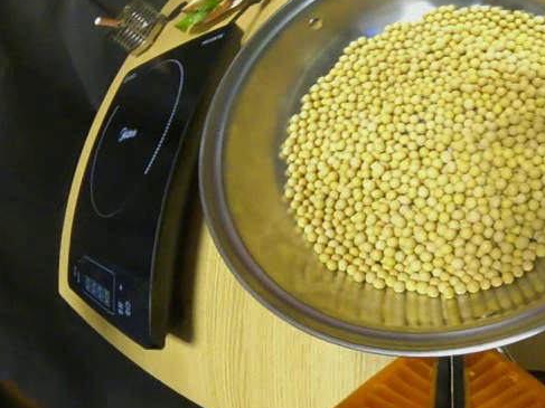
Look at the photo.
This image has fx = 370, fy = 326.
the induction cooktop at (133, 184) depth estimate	36.6 centimetres.
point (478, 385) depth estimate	8.4 centimetres.
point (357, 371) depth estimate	20.4 centimetres.
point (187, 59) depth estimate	39.9 centimetres.
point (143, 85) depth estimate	45.0 centimetres.
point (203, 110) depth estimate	34.5 centimetres.
